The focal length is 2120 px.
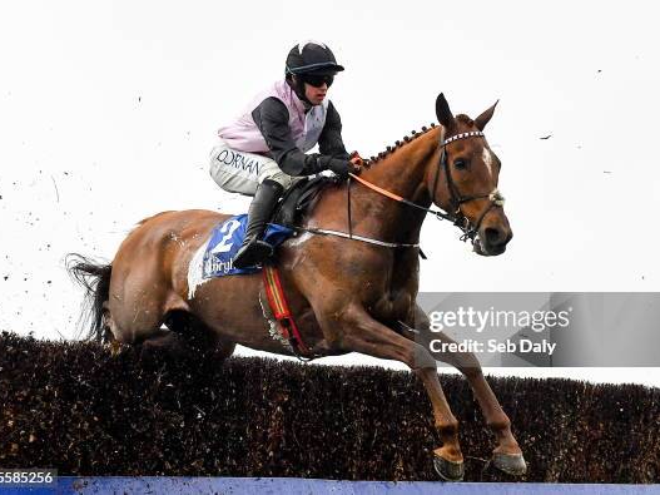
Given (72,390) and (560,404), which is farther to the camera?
(560,404)

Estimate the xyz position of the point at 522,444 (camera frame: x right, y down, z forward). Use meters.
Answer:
(2.29, 2.33, 25.08)

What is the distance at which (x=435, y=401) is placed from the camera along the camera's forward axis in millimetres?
13394

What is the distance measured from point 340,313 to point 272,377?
7149 millimetres

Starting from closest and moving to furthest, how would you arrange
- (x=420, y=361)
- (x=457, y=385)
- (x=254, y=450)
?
(x=420, y=361) < (x=254, y=450) < (x=457, y=385)

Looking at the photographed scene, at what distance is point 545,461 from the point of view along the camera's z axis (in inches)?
1003

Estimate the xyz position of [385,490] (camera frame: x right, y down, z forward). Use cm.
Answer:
(52, 230, 2001)

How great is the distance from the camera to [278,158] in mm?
15245

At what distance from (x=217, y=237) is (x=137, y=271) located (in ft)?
5.66

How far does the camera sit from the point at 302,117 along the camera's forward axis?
15.9m

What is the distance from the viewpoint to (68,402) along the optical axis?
17172 millimetres

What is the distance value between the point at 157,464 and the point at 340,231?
14.3 feet

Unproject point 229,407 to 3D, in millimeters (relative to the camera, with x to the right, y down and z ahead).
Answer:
(-941, 1506, 19883)

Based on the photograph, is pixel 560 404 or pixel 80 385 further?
pixel 560 404

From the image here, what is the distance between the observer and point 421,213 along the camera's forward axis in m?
14.7

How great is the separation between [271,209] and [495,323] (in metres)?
5.85

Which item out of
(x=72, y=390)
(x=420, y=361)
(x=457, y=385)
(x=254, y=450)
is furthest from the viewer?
(x=457, y=385)

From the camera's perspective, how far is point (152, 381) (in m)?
18.1

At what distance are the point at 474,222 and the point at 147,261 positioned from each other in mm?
5030

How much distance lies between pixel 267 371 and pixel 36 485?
5.22 m

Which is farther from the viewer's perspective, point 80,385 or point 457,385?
point 457,385

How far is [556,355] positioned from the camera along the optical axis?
25.9 m

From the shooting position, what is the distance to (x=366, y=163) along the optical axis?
15303 mm
